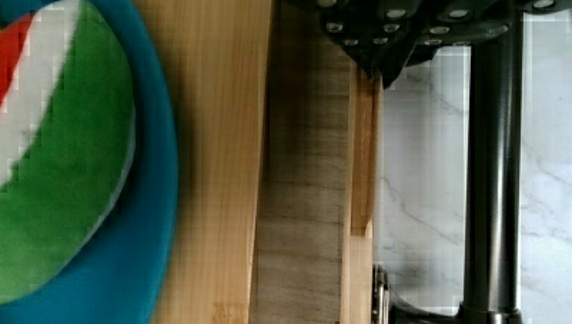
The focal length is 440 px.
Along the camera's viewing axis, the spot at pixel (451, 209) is 283 millimetres out.
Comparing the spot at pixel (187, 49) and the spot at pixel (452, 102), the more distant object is the spot at pixel (452, 102).
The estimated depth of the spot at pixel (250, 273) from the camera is 179 millimetres.
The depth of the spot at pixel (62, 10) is 157 millimetres.
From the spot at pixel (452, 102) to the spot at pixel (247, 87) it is 158 millimetres.
